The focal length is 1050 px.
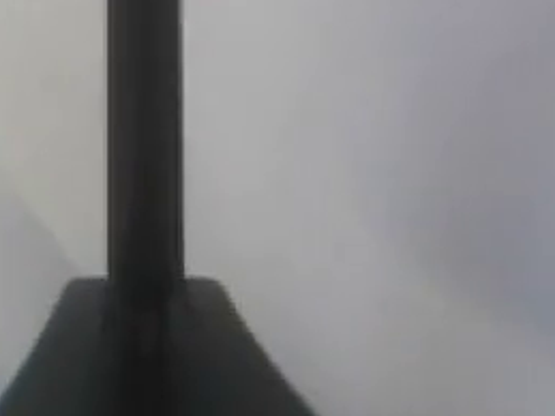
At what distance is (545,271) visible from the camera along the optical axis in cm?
11.8

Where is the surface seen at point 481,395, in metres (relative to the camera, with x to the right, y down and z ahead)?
(0.022, 0.021, 0.127)

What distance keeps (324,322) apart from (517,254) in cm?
3.3

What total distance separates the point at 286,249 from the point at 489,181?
3.6cm

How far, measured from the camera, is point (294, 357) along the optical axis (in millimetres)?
150

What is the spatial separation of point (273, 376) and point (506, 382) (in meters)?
0.036

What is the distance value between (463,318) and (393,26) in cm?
3.4

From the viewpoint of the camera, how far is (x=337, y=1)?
0.134m

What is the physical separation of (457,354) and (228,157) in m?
0.045

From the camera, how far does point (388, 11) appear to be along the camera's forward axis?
0.128 meters

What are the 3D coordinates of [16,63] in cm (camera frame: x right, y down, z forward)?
(-5.1, -2.8, 20.2)

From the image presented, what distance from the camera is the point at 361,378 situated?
5.55 inches

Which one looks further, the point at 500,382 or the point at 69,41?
the point at 69,41

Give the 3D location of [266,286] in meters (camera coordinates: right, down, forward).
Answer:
(-0.002, 0.011, 0.153)

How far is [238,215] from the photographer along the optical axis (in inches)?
6.10

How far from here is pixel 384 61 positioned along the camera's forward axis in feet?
0.426

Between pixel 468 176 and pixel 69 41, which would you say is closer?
pixel 468 176

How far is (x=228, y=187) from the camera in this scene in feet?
0.512

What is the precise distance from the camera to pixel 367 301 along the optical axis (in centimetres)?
13.8
